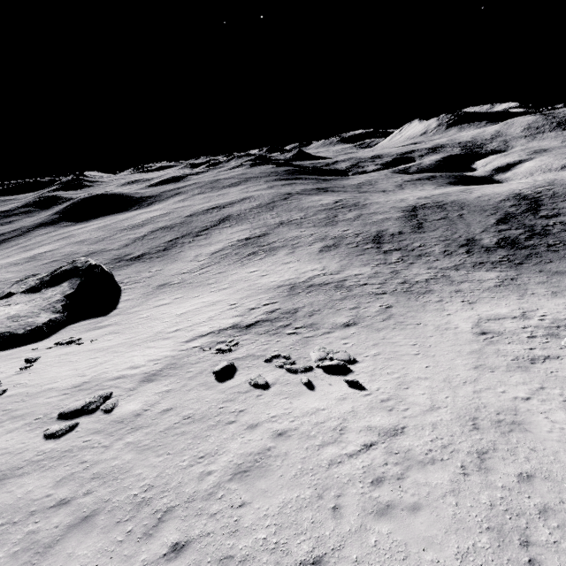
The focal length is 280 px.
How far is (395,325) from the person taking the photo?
1922 centimetres

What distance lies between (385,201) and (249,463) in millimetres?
64185

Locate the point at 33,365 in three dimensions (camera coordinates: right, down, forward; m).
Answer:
(-16.30, 5.40, 18.47)

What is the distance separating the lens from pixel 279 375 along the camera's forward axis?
14.2 meters

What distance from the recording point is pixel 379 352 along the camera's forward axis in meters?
15.8

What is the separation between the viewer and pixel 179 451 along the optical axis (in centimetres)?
974

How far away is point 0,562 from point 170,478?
12.8 ft

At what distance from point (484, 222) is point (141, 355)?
49.0m

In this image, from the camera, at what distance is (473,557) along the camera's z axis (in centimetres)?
610

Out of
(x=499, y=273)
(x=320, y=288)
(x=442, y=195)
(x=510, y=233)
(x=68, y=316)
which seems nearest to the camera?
(x=320, y=288)

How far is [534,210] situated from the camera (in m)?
44.5

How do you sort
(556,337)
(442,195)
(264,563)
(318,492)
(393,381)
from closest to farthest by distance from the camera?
(264,563) → (318,492) → (393,381) → (556,337) → (442,195)

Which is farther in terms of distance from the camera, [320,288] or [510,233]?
[510,233]

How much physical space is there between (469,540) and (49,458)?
12942mm

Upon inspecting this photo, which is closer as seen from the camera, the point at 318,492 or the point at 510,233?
the point at 318,492

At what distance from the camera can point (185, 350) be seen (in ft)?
59.9

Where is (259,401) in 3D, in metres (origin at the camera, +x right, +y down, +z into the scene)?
(-1.00, 5.10, 12.12)

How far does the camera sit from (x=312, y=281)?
29.0 metres

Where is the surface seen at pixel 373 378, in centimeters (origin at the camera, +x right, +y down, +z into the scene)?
(426, 446, 1329)

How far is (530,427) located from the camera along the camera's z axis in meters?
9.53

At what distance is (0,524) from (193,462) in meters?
5.08

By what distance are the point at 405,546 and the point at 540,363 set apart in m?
12.3

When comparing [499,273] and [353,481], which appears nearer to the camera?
[353,481]
